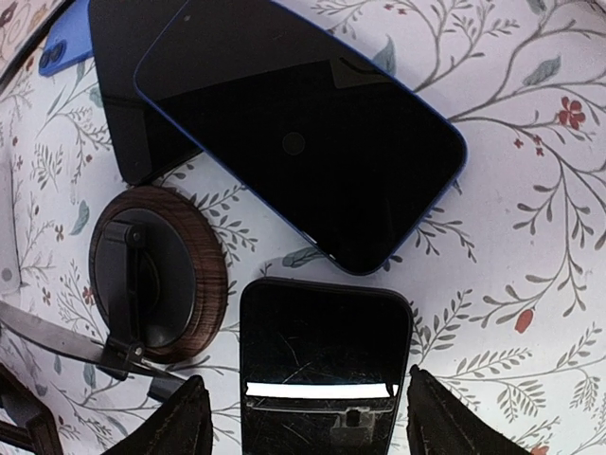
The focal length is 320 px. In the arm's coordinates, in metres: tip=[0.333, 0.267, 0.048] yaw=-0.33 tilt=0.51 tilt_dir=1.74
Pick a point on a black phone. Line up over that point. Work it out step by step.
Black phone: pixel (325, 346)
Going straight down, the gripper lands at: (329, 351)
Offset right in the image ≈ -0.003 m
Offset up in the image ≈ 0.002 m
Image right, in the arm's axes = (cos(yaw), sin(yaw)) = (cos(-0.33), sin(-0.33)) = (0.946, -0.324)
Image up, in the arm's axes = (-sin(yaw), cos(yaw)) = (0.324, 0.946)
Move = offset right × image right + offset up × image up = -0.003 × (0.946, -0.324) + 0.002 × (0.324, 0.946) = (-0.002, 0.003) m
New position = tip + move = (0.333, 0.267) + (-0.002, 0.003) = (0.331, 0.270) m
Length of the move = √((-0.002)² + 0.003²) = 0.004 m
Lined up already (within 0.02 m)? 0.004 < 0.02, so yes
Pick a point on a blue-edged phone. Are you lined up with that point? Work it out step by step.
Blue-edged phone: pixel (68, 46)
Going straight down, the gripper lands at: (329, 351)
Offset right in the image ≈ -0.185 m
Offset up in the image ≈ 0.188 m
Image right, in the arm's axes = (cos(yaw), sin(yaw)) = (cos(-0.33), sin(-0.33)) = (0.946, -0.324)
Image up, in the arm's axes = (-sin(yaw), cos(yaw)) = (0.324, 0.946)
Move = offset right × image right + offset up × image up = -0.185 × (0.946, -0.324) + 0.188 × (0.324, 0.946) = (-0.114, 0.238) m
New position = tip + move = (0.333, 0.267) + (-0.114, 0.238) = (0.219, 0.505) m
Length of the move = √((-0.114)² + 0.238²) = 0.264 m
Lined up (within 0.02 m)? 0.264 ≥ 0.02, so no
